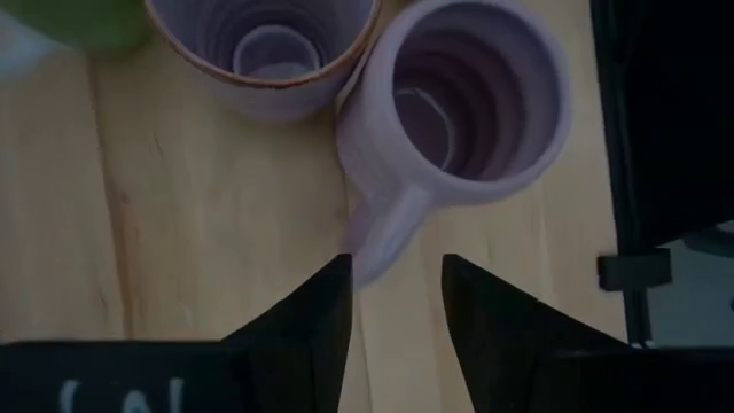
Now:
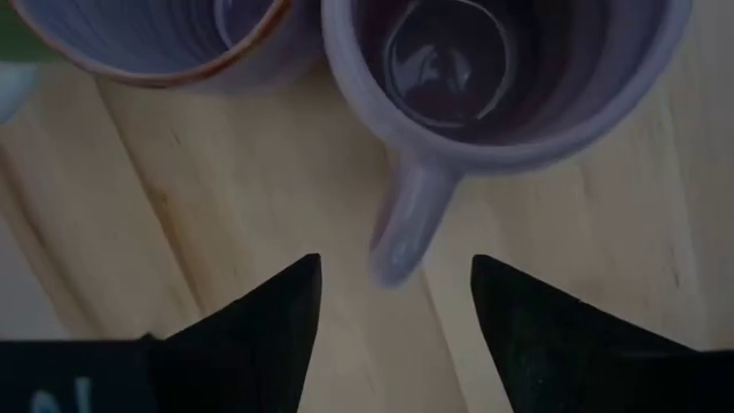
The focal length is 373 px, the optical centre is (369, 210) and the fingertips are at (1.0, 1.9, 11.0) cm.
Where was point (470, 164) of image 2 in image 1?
[452, 194]
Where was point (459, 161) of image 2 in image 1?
[445, 190]
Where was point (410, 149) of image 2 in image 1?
[412, 172]
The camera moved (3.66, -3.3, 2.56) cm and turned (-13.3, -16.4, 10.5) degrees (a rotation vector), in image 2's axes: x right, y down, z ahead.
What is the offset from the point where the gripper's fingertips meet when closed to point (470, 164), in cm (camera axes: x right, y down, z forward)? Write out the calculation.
In image 1: (452, 194)
Lens distortion: small
Corrected for the turn = (452, 194) rotated by (13.3, 16.4, -10.5) degrees = (568, 69)
Disparity in x = 568 - 470 = 98 px
Pixels from centre = 568 - 369 = 199 px
Depth = (focal length * move right - pixels from centre * move ahead) / disparity = (373 * 3.66 - 199 * 2.56) / 98 = (1365.18 - 509.44) / 98 = 855.74 / 98 = 8.7 cm
Right of the camera = (x - centre x) * depth / focal length = (470 - 369) * 8.7 / 373 = 2.4 cm
Down from the camera = (y - centre y) * depth / focal length = (164 - 210) * 8.7 / 373 = -1.1 cm
From the fingertips = (right, down, depth) - fingertips = (2.4, -1.1, 8.7) - (1.0, 1.9, 11.0) = (1.4, -3.0, -2.3) cm
Is that point where the fingertips would close? no
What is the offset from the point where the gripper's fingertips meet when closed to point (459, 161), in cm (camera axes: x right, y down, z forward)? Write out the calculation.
In image 1: (445, 190)
Lens distortion: small
Corrected for the turn = (445, 190) rotated by (13.3, 16.4, -10.5) degrees = (559, 66)
Disparity in x = 559 - 459 = 100 px
Pixels from centre = 559 - 369 = 190 px
Depth = (focal length * move right - pixels from centre * move ahead) / disparity = (373 * 3.66 - 190 * 2.56) / 100 = (1365.18 - 486.4) / 100 = 878.78 / 100 = 8.8 cm
Right of the camera = (x - centre x) * depth / focal length = (459 - 369) * 8.8 / 373 = 2.1 cm
Down from the camera = (y - centre y) * depth / focal length = (161 - 210) * 8.8 / 373 = -1.2 cm
From the fingertips = (right, down, depth) - fingertips = (2.1, -1.2, 8.8) - (1.0, 1.9, 11.0) = (1.1, -3.1, -2.2) cm
Is that point where the fingertips would close? no
